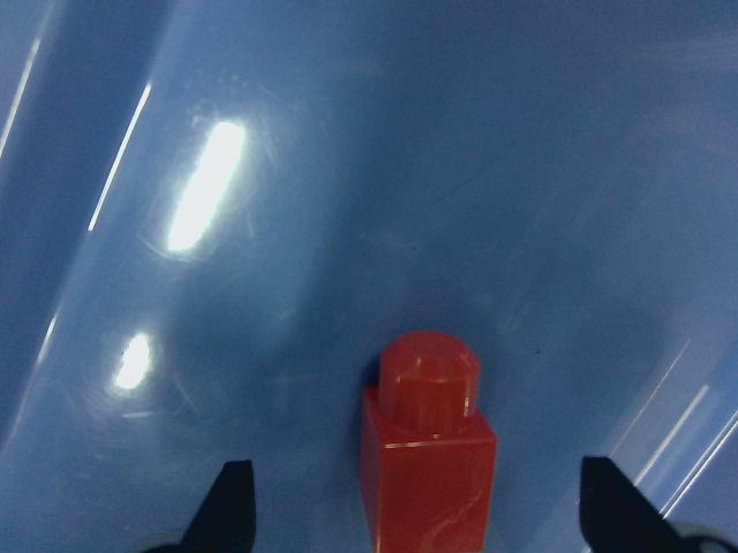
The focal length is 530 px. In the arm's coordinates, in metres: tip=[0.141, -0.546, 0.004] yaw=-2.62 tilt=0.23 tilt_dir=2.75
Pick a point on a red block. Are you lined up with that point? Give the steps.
Red block: pixel (428, 460)
Spot straight below the gripper: (413, 470)
Error right in the picture ≈ 0.001 m
Error up in the picture ≈ 0.013 m
Picture right, in the arm's axes = (cos(yaw), sin(yaw)) = (cos(-2.62), sin(-2.62)) = (-0.867, -0.498)
Picture up, in the arm's axes = (-sin(yaw), cos(yaw)) = (0.498, -0.867)
Move = error right × picture right + error up × picture up = 0.001 × (-0.867, -0.498) + 0.013 × (0.498, -0.867) = (0.006, -0.012) m
Target = tip + move = (0.141, -0.546) + (0.006, -0.012) = (0.147, -0.558) m
Length of the move = √(0.006² + (-0.012)²) = 0.013 m
Lined up (within 0.02 m)? 0.013 < 0.02, so yes
